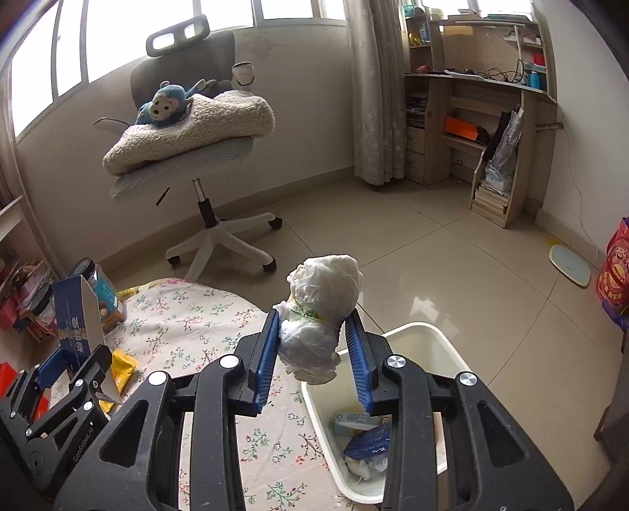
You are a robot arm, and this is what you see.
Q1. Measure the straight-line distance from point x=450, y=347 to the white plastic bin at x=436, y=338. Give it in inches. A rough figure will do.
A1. Roughly 1 inch.

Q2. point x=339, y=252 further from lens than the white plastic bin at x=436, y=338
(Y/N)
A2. Y.

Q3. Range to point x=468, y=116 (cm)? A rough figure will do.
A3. Roughly 109 centimetres.

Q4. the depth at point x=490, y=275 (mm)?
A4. Roughly 733 millimetres.

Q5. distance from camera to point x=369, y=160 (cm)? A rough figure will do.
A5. Roughly 124 centimetres.

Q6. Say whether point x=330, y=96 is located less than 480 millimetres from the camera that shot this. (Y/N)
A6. N.

